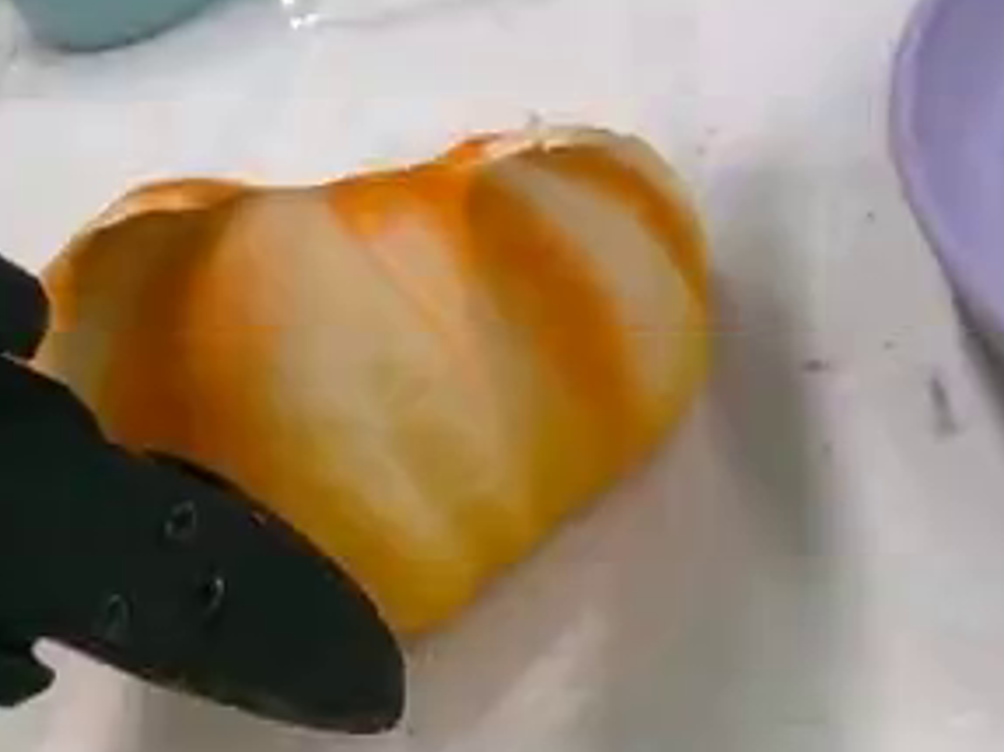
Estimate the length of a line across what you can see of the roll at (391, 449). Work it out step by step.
Actual size ≈ 5.8 cm
Edge pixels: (353, 177), (418, 634)
Size in pixels = sqrt((418 - 353)^2 + (634 - 177)^2) = 462 px
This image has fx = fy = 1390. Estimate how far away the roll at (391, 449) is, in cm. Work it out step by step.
Distance from the camera = focal length * actual size / size in pixels = 1390 * 5.8 / 462 = 17.5 cm
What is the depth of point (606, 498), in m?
0.190
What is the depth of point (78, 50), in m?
0.379
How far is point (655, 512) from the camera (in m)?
0.185
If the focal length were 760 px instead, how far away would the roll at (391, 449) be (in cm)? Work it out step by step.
Distance from the camera = focal length * actual size / size in pixels = 760 * 5.8 / 462 = 9.5 cm
